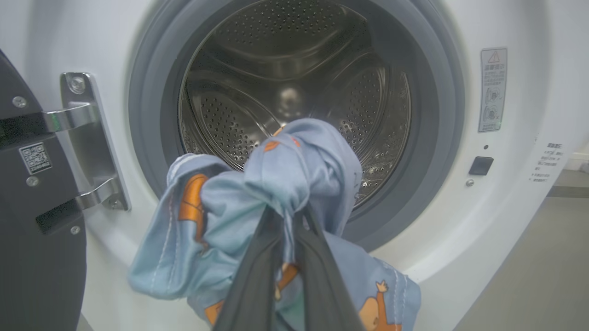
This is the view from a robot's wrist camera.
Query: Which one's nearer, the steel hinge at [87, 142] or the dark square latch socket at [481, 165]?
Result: The steel hinge.
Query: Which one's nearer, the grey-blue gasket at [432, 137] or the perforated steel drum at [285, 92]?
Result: The grey-blue gasket.
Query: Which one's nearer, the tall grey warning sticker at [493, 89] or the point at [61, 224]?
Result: The point at [61, 224].
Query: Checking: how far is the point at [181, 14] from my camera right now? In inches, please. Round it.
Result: It's about 7 in away.
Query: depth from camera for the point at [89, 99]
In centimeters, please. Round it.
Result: I'd estimate 19 cm.
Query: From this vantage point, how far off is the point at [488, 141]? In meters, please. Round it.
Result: Somewhere near 0.24 m.
